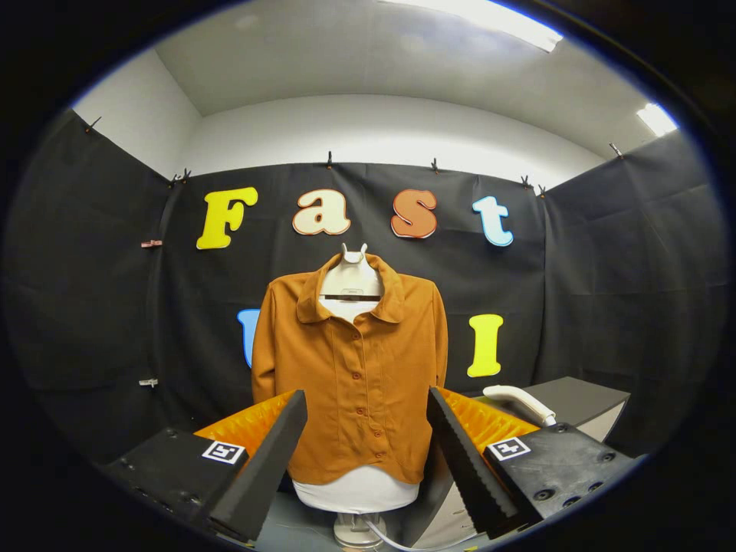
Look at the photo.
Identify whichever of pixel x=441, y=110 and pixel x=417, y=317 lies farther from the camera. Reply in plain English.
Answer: Pixel x=441, y=110 is the farther one.
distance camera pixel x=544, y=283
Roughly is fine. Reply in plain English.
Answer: Close to 42 inches.
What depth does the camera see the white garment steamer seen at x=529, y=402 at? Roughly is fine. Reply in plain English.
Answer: The camera is 17 inches from the white garment steamer seen at x=529, y=402.
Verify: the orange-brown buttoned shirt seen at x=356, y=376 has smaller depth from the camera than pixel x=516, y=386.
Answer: yes
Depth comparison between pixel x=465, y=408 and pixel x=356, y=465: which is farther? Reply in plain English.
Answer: Pixel x=356, y=465, by depth.
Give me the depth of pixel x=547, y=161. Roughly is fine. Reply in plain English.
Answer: Looks like 52 inches.
